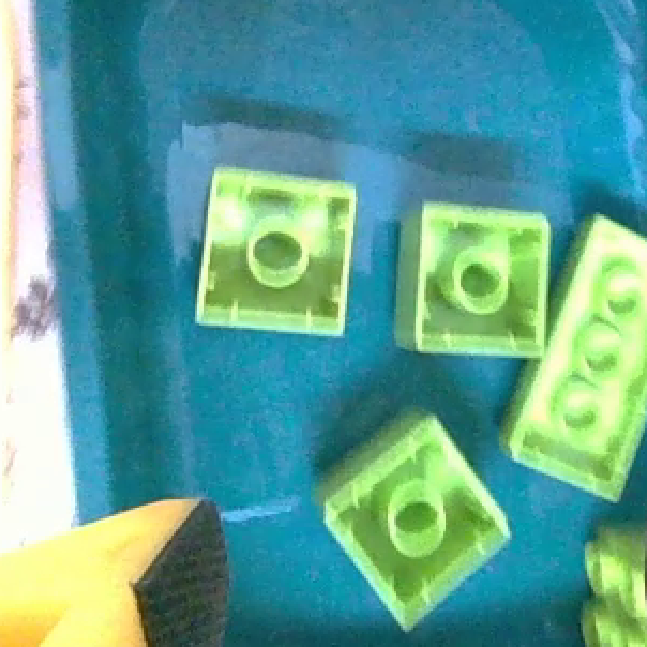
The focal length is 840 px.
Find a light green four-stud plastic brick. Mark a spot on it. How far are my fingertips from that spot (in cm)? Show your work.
Where the fingertips would meet: pixel (436, 538), depth ≈ 9.4 cm
Light green four-stud plastic brick: pixel (277, 230), depth ≈ 18.4 cm
Forward = object depth - fingertip depth = 18.4 - 9.4 = 9.0 cm
Right of the fingertips ≈ -3.3 cm
Down from the fingertips ≈ -3.5 cm
Straight-line distance = sqrt(forward^2 + right^2 + down^2) = sqrt(9.0^2 + (-3.3)^2 + (-3.5)^2) = 10.2 cm
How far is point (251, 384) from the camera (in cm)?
20.0
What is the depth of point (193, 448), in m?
0.195
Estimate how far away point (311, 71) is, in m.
0.210
